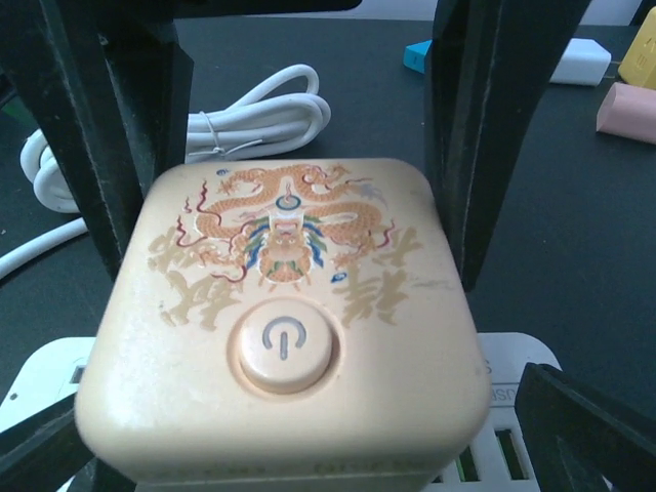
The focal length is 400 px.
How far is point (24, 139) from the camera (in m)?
0.26
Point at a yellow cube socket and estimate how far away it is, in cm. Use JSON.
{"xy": [639, 64], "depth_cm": 34.6}
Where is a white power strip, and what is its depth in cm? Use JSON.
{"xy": [495, 463], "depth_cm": 10.1}
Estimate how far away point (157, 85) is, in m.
0.10
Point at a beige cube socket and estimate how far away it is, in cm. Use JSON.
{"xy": [285, 347], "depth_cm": 5.3}
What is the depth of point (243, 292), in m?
0.06
